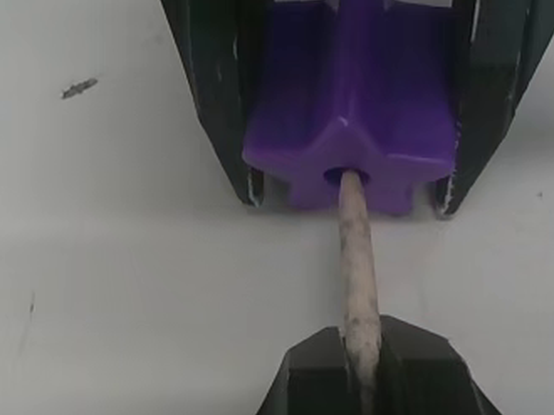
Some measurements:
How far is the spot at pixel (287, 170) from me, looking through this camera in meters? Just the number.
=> 0.109
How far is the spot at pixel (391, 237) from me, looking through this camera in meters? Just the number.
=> 0.116
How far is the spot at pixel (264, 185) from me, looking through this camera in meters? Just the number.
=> 0.119
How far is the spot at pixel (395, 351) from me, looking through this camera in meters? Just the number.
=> 0.079
